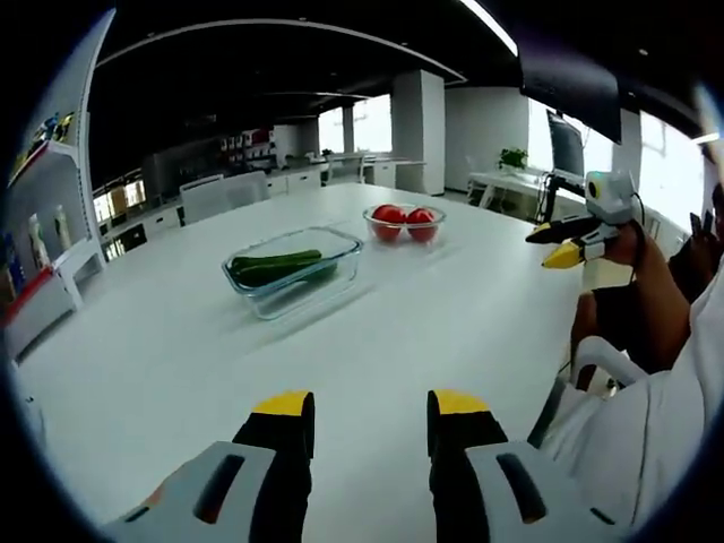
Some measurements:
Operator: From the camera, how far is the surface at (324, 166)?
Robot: 2.759 m
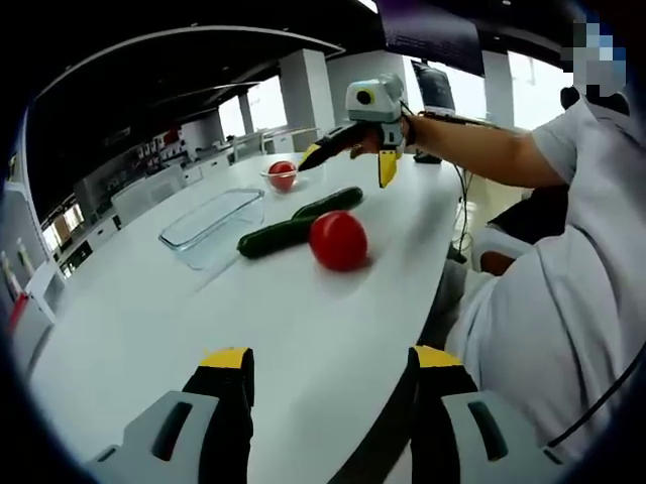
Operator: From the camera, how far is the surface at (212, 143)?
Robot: 5.403 m
